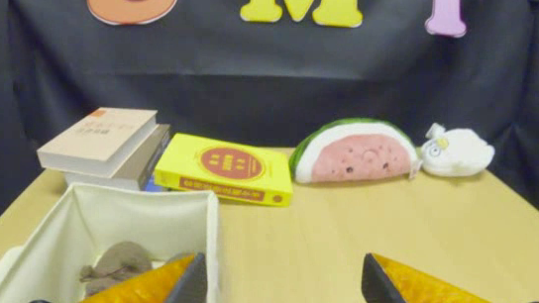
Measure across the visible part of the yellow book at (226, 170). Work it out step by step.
Physical size ≈ 26.1 cm
Endpoints: (160, 158), (292, 182)
Size in the image = √((292 − 160)² + (182 − 158)²) = 134 px
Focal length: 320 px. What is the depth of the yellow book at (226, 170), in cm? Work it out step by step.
Depth = focal length × physical size ÷ size in the image = 320 × 26.1 ÷ 134 = 62.3 cm
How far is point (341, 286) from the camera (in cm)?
38.8
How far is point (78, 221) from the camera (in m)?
0.31
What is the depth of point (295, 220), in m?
0.55
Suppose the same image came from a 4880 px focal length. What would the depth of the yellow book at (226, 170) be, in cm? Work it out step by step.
Depth = focal length × physical size ÷ size in the image = 4880 × 26.1 ÷ 134 = 950.5 cm
